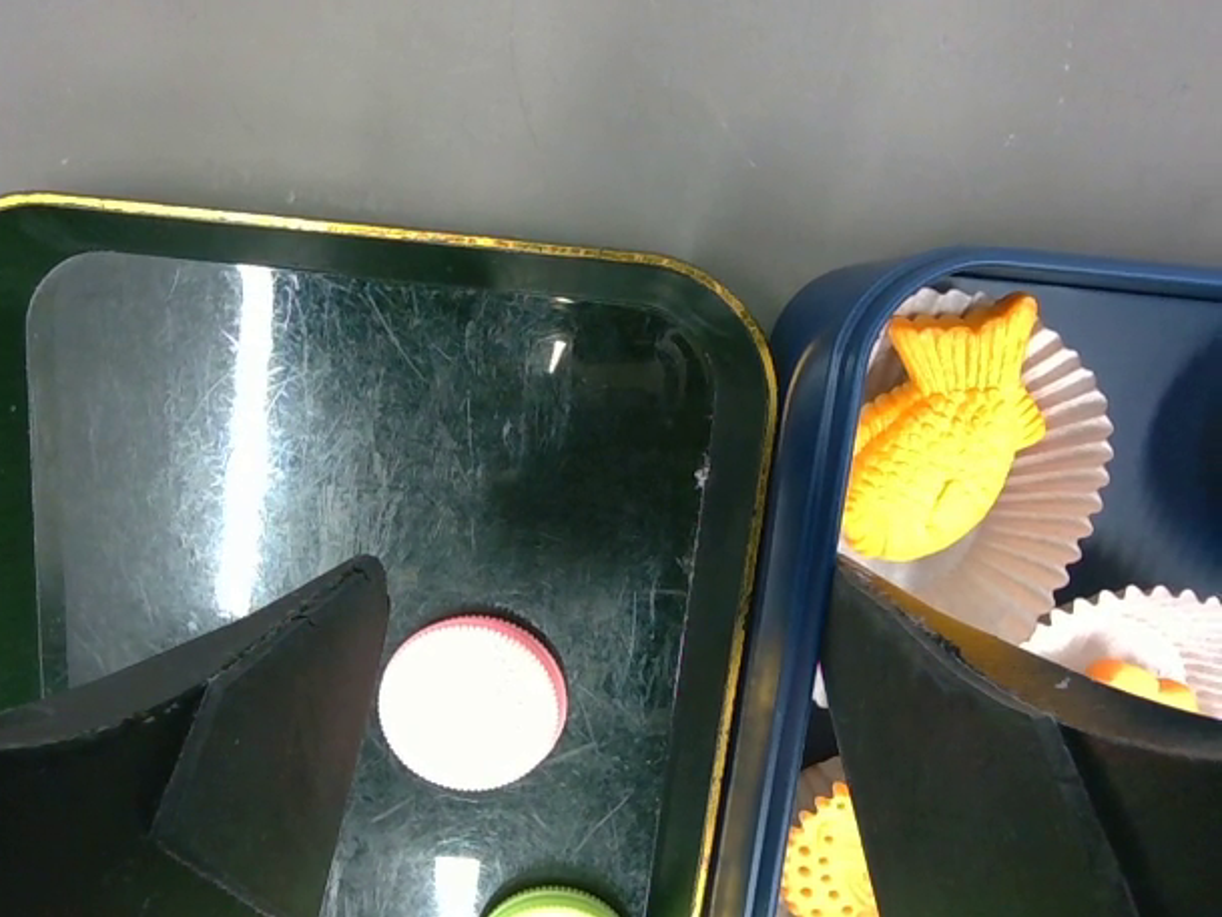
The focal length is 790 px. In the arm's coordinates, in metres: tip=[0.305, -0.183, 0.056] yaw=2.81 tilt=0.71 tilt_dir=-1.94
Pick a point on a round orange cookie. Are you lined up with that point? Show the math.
Round orange cookie: pixel (827, 891)
Where the gripper would land if it went straight down: (592, 526)
Error right in the picture ≈ 0.058 m
Error up in the picture ≈ -0.091 m
Picture right, in the arm's axes = (cos(yaw), sin(yaw)) = (cos(2.81), sin(2.81)) = (-0.946, 0.326)
Picture up, in the arm's axes = (-sin(yaw), cos(yaw)) = (-0.326, -0.946)
Move = error right × picture right + error up × picture up = 0.058 × (-0.946, 0.326) + (-0.091) × (-0.326, -0.946) = (-0.025, 0.105) m
Target = tip + move = (0.305, -0.183) + (-0.025, 0.105) = (0.280, -0.078) m
Length of the move = √((-0.025)² + 0.105²) = 0.108 m
Lined up (within 0.02 m)? 0.108 ≥ 0.02, so no
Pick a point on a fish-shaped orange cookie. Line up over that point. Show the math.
Fish-shaped orange cookie: pixel (938, 440)
Where the gripper would land if it went straight down: (592, 526)
Error right in the picture ≈ 0.077 m
Error up in the picture ≈ 0.022 m
Picture right, in the arm's axes = (cos(yaw), sin(yaw)) = (cos(2.81), sin(2.81)) = (-0.946, 0.326)
Picture up, in the arm's axes = (-sin(yaw), cos(yaw)) = (-0.326, -0.946)
Move = error right × picture right + error up × picture up = 0.077 × (-0.946, 0.326) + 0.022 × (-0.326, -0.946) = (-0.080, 0.004) m
Target = tip + move = (0.305, -0.183) + (-0.080, 0.004) = (0.225, -0.179) m
Length of the move = √((-0.080)² + 0.004²) = 0.080 m
Lined up before the move (within 0.02 m)? 0.080 ≥ 0.02, so no
